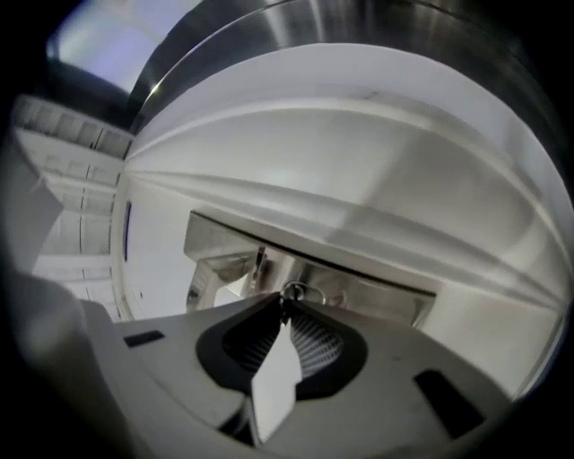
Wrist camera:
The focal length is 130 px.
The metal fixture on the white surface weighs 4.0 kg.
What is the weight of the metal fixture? 4.0 kg
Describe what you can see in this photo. A wide-angle view shows a gripper with dark ribbed pads at the bottom, facing a large white surface with raised ridges. A shiny metal fixture is set low on that surface, a dark metallic band curves across the top, and there are pale slatted panels on the left.
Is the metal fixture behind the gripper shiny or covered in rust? It is shiny, with no obvious rust.
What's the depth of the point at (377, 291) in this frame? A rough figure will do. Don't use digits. nine centimetres
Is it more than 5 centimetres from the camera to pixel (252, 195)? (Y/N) Y
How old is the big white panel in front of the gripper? I can't tell its age from the photo.
